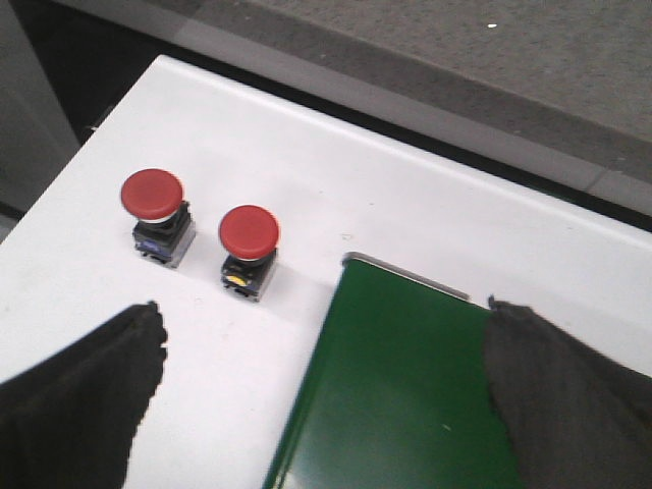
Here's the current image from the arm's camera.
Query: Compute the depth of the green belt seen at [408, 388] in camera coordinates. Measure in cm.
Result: 28
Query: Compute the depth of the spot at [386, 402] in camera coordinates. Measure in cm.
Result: 27
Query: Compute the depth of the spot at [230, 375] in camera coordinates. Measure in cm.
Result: 33
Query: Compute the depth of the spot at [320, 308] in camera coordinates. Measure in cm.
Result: 36
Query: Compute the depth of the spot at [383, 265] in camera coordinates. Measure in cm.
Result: 31
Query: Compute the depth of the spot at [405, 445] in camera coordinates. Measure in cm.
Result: 26
